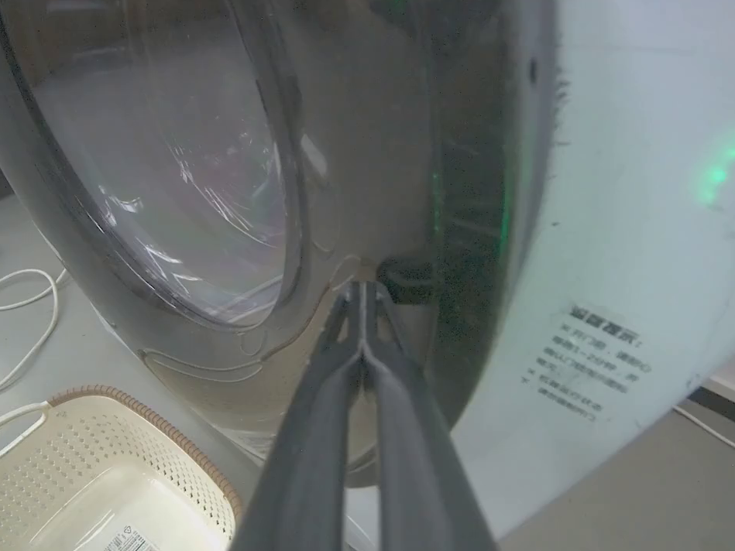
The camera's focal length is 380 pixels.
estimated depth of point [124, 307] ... 33cm
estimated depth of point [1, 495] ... 39cm
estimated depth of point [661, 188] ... 9cm
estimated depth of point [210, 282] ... 30cm
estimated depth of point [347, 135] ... 12cm
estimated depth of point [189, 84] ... 26cm
